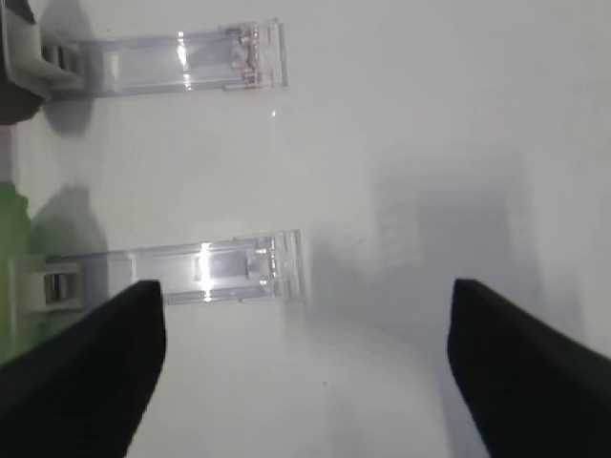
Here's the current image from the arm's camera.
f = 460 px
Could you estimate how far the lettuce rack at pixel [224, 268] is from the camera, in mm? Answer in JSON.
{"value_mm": 274}
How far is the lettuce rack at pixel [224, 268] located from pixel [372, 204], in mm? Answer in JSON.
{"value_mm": 95}
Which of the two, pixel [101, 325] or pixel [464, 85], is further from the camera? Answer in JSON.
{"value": "pixel [464, 85]"}
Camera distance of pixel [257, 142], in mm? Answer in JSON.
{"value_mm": 277}
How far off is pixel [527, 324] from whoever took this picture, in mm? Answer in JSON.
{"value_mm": 93}
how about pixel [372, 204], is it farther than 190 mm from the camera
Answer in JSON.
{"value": true}
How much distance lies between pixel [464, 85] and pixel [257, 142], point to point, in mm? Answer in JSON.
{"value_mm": 126}
